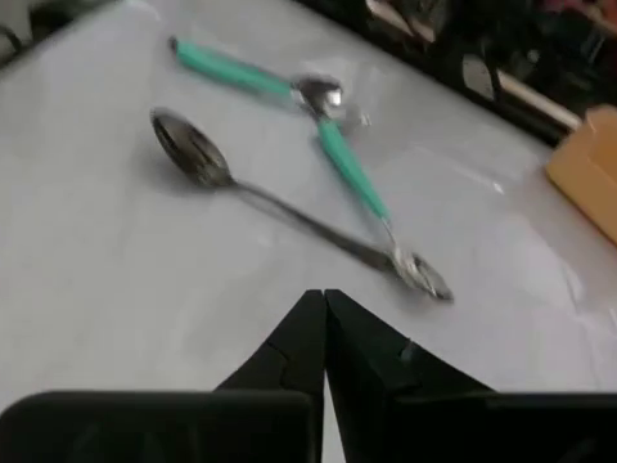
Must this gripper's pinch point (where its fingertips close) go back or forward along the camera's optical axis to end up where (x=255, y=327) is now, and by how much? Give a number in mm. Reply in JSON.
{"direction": "forward", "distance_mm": 135}

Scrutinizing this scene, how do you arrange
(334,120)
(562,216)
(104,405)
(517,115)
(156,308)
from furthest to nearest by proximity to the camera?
(517,115) → (562,216) → (334,120) → (156,308) → (104,405)

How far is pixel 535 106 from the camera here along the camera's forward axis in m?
0.663

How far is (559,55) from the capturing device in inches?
105.01

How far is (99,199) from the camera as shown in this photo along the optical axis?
9.76 inches

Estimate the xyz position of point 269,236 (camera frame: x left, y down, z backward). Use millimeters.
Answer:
(28, 3, -293)

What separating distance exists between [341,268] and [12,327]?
0.664 ft

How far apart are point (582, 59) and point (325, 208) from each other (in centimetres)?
301.3

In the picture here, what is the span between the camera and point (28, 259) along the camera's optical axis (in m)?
0.208

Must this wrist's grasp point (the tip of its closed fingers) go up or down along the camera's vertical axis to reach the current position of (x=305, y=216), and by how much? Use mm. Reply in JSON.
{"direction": "up", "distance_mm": 30}

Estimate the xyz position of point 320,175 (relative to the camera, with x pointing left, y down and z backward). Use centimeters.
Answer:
(-1.0, -4.8, -35.9)

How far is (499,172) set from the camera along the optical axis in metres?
0.510

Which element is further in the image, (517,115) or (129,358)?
(517,115)

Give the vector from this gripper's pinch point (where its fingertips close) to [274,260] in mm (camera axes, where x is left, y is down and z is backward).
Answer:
(27, 0, -172)

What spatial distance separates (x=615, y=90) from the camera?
2666 millimetres

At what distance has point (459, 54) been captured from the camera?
0.573 m

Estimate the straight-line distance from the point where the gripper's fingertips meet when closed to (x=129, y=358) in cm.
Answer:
13.8

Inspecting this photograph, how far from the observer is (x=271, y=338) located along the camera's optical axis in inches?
2.96

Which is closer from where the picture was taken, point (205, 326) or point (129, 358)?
point (129, 358)

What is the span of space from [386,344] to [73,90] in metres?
0.310

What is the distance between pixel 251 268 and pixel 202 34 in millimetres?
275

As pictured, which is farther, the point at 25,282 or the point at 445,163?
the point at 445,163

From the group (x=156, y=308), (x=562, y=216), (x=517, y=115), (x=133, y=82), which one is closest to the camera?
(x=156, y=308)

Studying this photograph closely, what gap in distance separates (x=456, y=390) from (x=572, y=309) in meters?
0.417

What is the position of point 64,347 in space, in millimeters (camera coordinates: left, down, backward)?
(117, 56, -191)

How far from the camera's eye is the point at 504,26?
53.7 centimetres

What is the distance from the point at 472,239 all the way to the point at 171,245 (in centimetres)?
28.0
